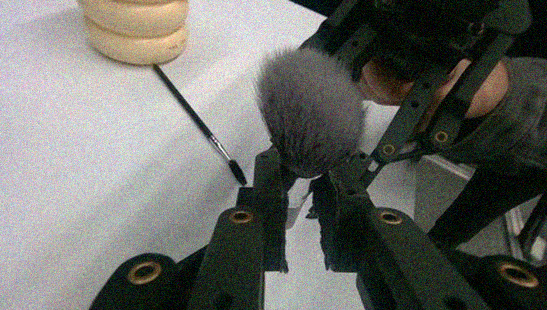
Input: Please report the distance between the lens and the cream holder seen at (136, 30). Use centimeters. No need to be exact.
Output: 26
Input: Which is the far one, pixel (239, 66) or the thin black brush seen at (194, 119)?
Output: pixel (239, 66)
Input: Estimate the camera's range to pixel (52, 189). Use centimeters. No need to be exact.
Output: 20
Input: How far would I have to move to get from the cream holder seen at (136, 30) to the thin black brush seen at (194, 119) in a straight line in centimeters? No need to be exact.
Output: 10
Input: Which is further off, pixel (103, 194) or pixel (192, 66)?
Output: pixel (192, 66)
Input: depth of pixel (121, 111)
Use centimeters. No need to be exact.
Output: 25
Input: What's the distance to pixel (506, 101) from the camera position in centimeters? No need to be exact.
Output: 20
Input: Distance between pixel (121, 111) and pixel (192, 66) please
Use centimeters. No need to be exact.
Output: 10
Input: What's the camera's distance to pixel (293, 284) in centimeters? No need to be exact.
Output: 20
